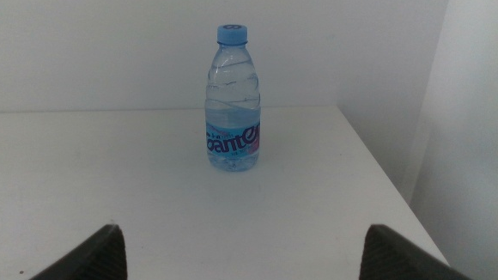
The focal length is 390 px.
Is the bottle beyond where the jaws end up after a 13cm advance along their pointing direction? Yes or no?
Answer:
yes
